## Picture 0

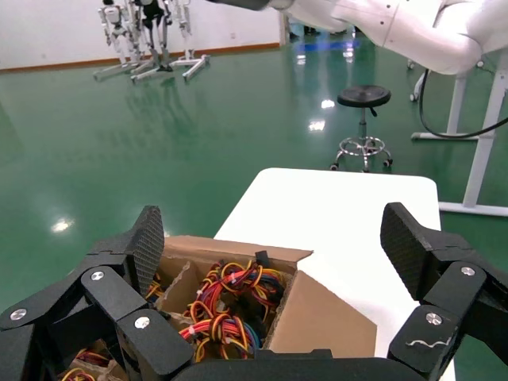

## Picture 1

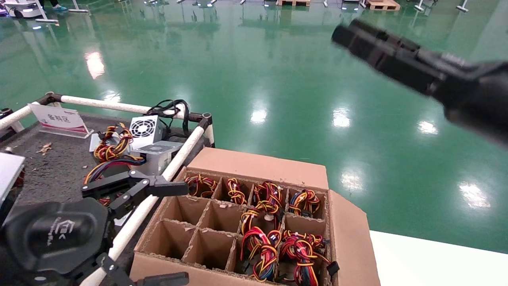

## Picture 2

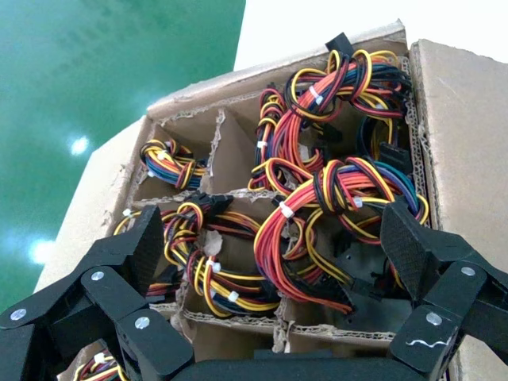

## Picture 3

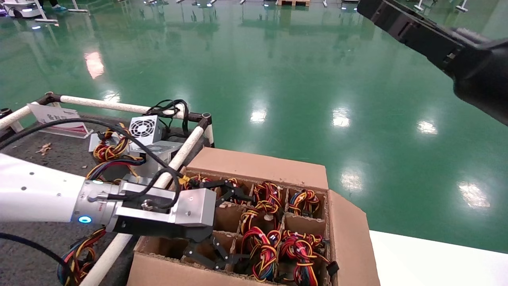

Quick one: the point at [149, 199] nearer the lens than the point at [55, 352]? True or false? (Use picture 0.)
false

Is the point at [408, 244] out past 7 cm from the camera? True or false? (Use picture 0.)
true

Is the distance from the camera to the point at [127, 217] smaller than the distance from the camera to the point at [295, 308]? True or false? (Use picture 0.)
false

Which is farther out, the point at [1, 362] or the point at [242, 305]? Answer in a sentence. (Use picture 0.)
Ranking the point at [1, 362] and the point at [242, 305] by depth, the farther comes out as the point at [242, 305].

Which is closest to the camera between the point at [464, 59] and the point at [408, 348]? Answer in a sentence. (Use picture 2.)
In the comparison between the point at [464, 59] and the point at [408, 348], the closer to the camera is the point at [408, 348].

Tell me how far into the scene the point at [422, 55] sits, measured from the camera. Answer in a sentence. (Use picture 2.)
The estimated depth of the point at [422, 55] from the camera is 24.0 cm.

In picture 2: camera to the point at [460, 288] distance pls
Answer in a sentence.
The depth of the point at [460, 288] is 9.6 cm.

